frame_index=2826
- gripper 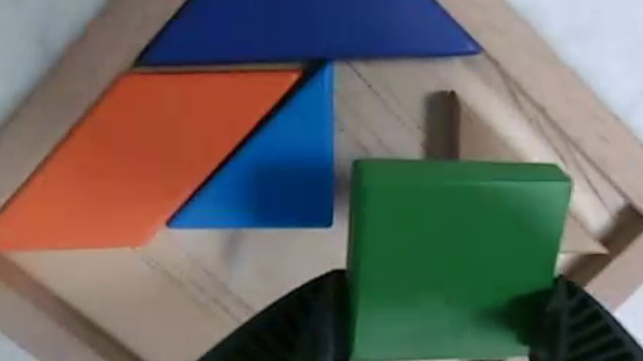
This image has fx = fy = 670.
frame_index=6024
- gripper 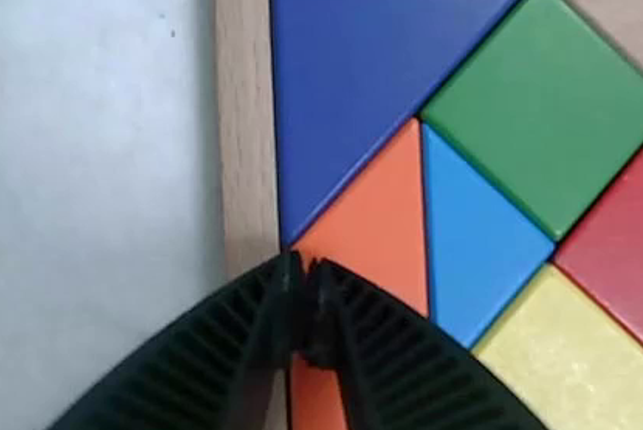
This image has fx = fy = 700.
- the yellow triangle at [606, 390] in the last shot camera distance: 5.2 in
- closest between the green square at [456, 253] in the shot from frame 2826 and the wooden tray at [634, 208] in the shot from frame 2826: the green square
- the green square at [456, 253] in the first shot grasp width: 1.5 in
